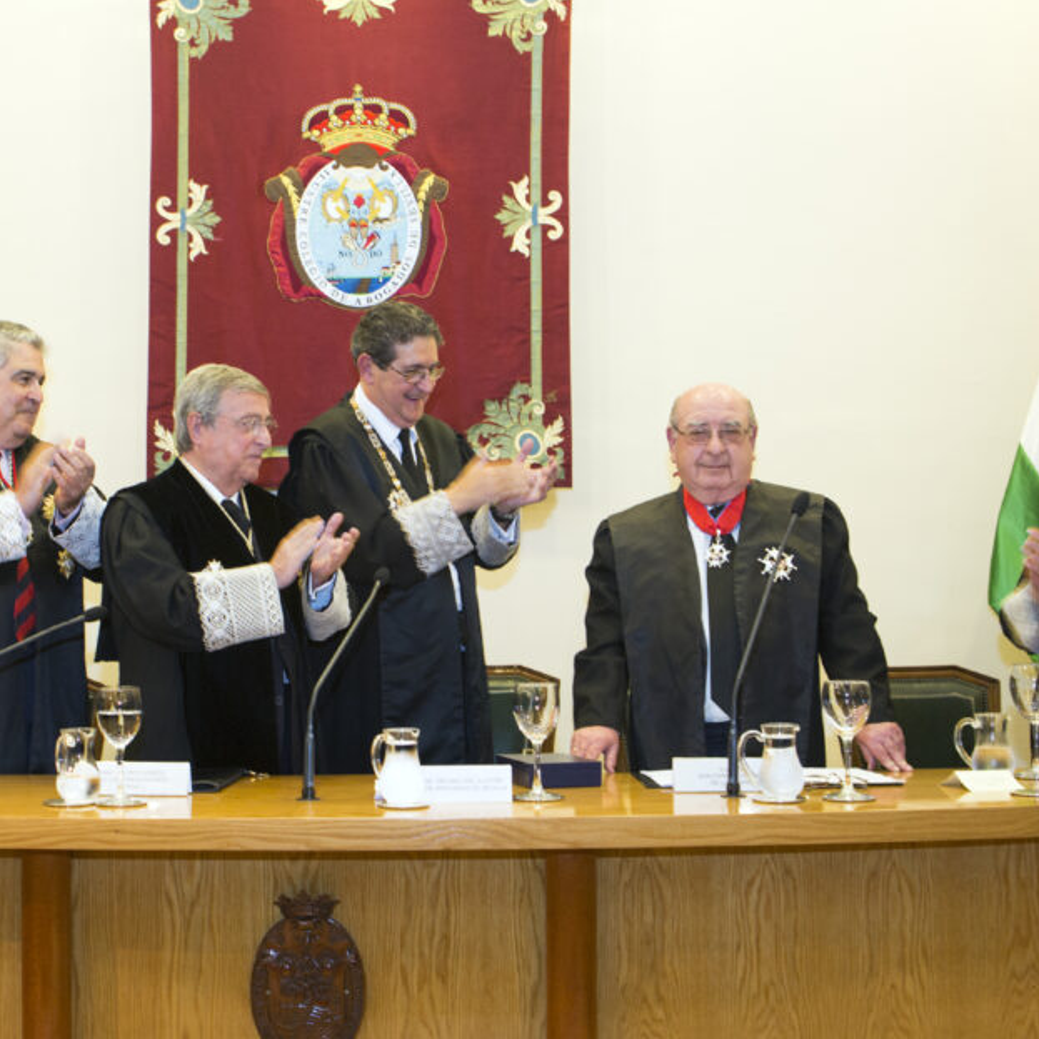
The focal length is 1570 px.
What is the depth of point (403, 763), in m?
2.676
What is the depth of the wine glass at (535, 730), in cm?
286.7
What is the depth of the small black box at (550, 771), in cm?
287.7
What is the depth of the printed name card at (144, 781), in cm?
285.9
